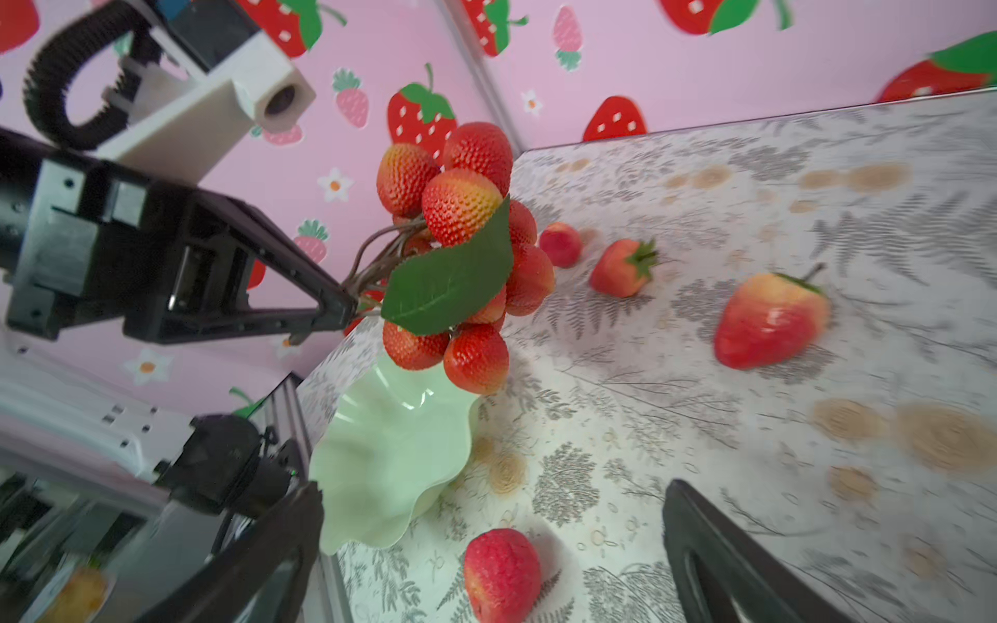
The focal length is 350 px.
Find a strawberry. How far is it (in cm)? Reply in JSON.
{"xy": [420, 113], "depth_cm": 76.2}
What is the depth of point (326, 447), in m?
0.396
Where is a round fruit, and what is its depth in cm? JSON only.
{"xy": [406, 172], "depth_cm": 14.2}
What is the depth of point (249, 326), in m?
0.151
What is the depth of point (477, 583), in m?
0.231
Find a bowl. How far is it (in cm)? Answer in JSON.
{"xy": [392, 448], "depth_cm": 41.9}
